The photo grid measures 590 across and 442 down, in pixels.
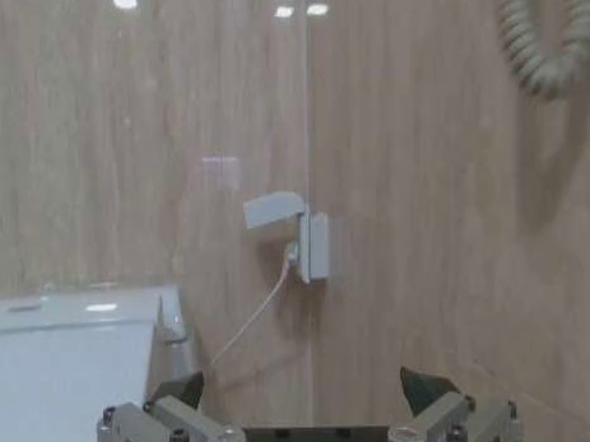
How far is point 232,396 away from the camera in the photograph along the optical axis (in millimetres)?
893

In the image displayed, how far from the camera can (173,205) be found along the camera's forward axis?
845 millimetres

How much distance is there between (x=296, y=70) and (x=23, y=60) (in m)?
0.537

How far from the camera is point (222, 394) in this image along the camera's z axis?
885mm

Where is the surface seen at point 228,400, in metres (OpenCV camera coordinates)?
(-0.146, 0.297, 0.888)

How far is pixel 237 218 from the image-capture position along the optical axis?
87.0cm

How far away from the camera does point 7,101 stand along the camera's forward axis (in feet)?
2.616

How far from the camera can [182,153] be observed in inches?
33.39

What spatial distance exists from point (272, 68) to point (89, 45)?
14.29 inches

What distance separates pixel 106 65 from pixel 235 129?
26.9 cm

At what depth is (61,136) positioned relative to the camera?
31.98 inches

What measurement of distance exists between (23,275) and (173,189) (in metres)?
0.323

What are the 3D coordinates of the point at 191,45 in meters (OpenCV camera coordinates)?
(-0.210, -0.268, 0.852)

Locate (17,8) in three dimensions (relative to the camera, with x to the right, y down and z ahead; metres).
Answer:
(-0.538, -0.308, 0.803)

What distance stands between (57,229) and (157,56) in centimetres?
32.7

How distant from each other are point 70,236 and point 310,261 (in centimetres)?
48.1

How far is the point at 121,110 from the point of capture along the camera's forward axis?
2.724 feet

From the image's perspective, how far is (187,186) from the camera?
850 mm
